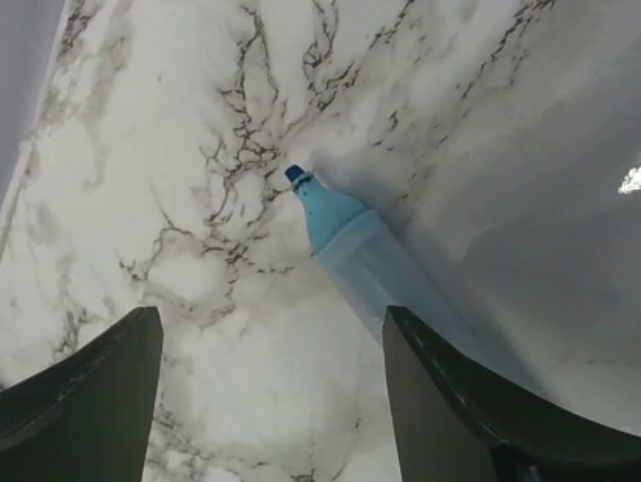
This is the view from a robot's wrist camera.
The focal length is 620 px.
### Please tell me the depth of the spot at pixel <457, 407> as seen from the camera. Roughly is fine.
Roughly 3 inches from the viewpoint.

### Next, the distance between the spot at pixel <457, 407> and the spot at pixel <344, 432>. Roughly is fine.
Estimated: 5 inches.

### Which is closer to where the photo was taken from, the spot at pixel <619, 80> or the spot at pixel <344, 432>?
It's the spot at pixel <619, 80>.

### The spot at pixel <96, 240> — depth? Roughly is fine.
That's 11 inches.

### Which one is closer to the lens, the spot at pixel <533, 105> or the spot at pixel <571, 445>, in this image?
Pretty sure it's the spot at pixel <571, 445>.

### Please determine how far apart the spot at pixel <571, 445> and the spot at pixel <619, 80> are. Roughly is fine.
About 3 inches.

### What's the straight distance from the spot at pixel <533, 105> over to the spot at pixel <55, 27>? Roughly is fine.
approx 8 inches

